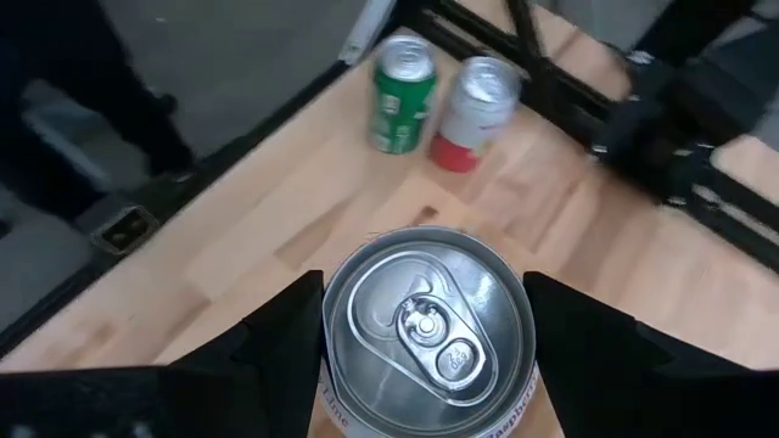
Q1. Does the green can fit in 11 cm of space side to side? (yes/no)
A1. Yes

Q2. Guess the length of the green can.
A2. 12.4 cm

